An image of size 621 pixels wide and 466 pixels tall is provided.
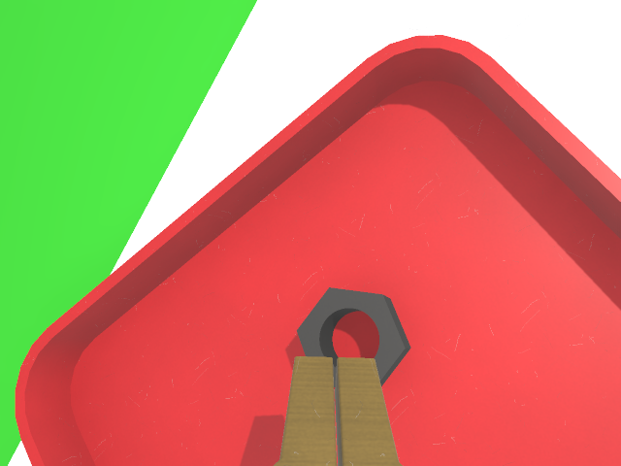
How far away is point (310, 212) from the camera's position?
7.91 inches

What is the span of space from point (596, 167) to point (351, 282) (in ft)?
0.29

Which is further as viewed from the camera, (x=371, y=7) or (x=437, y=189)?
(x=371, y=7)

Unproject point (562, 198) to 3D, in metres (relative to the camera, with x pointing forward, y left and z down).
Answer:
(0.174, -0.086, -0.012)

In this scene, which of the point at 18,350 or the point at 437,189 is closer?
the point at 437,189

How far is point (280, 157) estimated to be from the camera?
0.625ft

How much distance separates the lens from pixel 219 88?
0.752ft

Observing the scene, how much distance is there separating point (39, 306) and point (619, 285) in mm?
236

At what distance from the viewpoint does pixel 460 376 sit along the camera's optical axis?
173 mm

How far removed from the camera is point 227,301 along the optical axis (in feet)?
0.67

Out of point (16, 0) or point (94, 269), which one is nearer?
point (94, 269)

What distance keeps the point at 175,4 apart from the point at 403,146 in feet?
0.45

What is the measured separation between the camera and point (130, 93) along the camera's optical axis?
0.808 ft

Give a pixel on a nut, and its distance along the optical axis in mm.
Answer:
[340,307], 172 mm

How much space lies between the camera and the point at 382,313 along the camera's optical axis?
168 millimetres

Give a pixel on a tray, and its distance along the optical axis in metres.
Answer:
(371, 212), 0.194 metres

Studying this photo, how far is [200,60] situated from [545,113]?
0.15 metres

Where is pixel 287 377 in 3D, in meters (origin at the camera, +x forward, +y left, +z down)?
(0.190, 0.008, 0.053)

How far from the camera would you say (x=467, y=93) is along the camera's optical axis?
192 mm
